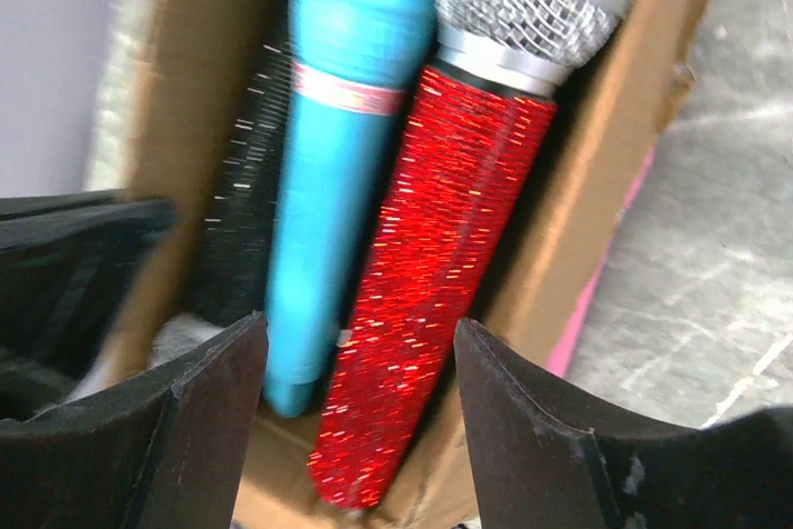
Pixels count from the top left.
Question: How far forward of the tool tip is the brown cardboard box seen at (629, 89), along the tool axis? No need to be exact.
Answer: 2 inches

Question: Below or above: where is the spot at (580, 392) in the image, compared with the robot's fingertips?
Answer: Below

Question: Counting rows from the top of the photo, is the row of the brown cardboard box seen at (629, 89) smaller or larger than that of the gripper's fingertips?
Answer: Smaller

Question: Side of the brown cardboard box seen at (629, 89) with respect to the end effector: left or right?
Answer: Right

